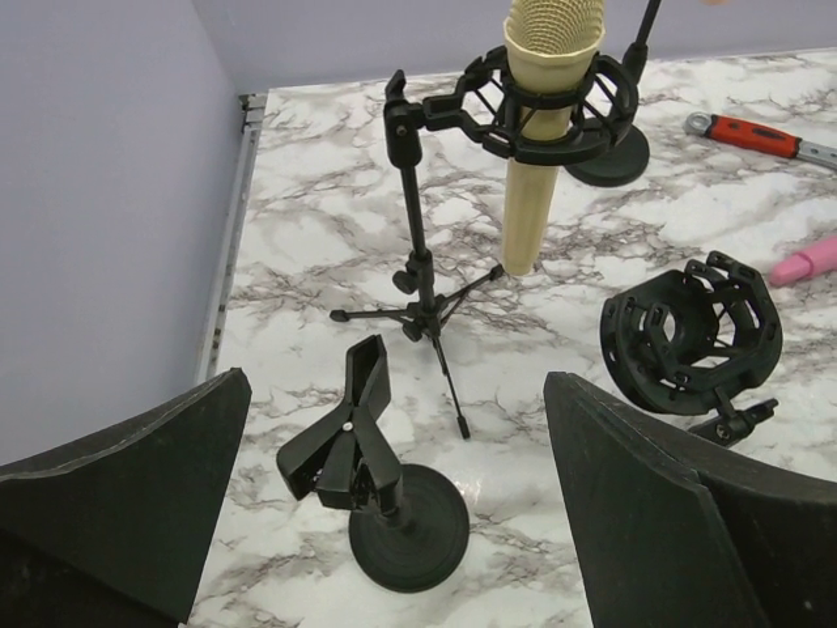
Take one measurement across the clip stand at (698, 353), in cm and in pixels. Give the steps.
Actual size ≈ 11.3 cm
Opposite edges: (661, 274), (739, 438)
Size in the image = √((739 − 661)² + (438 − 274)²) = 182 px
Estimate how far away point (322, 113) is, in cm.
72.5
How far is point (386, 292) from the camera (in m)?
0.58
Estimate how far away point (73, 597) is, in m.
0.07
